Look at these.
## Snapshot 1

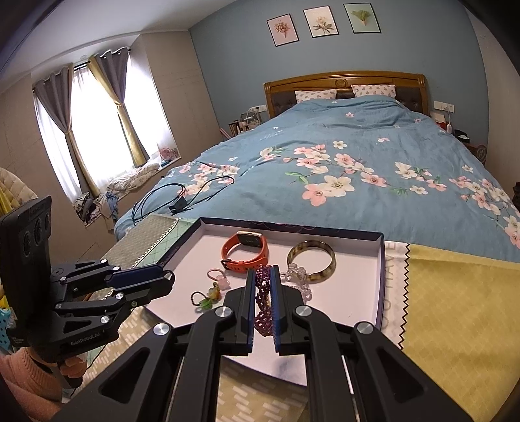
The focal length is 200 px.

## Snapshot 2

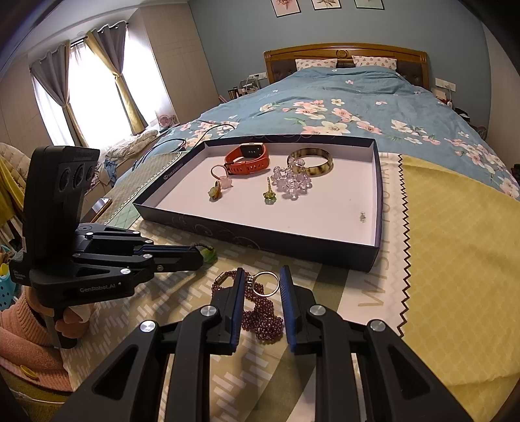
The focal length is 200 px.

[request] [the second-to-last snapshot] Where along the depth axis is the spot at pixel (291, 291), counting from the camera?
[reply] roughly 9.8 cm
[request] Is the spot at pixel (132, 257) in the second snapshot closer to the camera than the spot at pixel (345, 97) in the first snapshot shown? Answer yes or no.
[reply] yes
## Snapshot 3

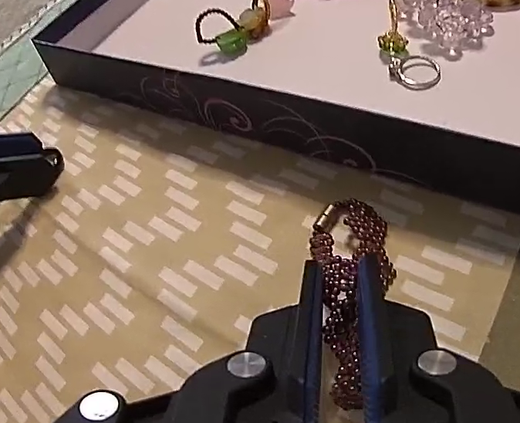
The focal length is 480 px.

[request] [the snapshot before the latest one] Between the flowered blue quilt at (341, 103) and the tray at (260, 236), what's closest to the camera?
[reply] the tray
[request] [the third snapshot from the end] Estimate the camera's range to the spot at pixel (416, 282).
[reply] roughly 17.6 cm
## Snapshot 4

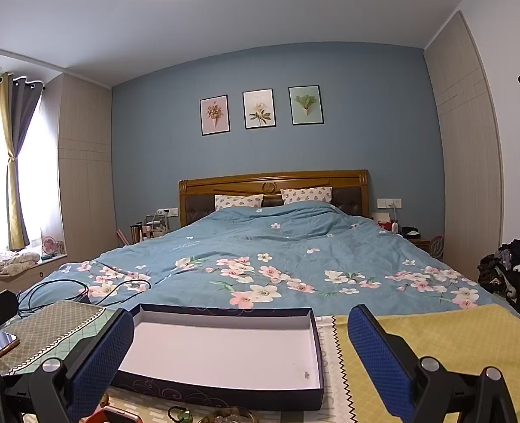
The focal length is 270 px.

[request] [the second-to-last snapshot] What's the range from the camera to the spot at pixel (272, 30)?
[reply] roughly 23.2 cm
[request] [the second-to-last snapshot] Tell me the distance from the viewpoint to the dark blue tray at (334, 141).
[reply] roughly 16.0 cm
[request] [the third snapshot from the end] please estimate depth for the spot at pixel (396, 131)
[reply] roughly 48.8 cm
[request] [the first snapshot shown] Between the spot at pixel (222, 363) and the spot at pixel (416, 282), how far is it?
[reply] roughly 23.7 cm
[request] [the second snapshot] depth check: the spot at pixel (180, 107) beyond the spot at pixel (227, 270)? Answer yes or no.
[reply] yes
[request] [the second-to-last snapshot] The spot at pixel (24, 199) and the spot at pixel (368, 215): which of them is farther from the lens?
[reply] the spot at pixel (24, 199)
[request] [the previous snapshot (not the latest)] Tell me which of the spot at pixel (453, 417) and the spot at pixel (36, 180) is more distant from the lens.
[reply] the spot at pixel (36, 180)
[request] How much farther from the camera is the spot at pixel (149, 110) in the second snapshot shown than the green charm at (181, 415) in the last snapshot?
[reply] 184.1 cm
